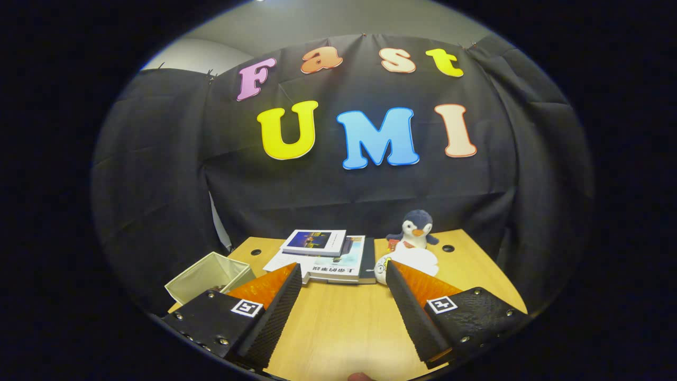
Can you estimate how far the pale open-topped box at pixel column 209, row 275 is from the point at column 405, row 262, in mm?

610

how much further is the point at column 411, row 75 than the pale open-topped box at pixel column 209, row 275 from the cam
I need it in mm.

203

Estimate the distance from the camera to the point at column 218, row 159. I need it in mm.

866

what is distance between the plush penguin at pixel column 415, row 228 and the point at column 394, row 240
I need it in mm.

99

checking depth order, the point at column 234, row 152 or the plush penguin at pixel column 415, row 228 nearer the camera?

plush penguin at pixel column 415, row 228

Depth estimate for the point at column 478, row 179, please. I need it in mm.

655

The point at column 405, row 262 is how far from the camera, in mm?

432

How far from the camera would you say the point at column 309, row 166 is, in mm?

804

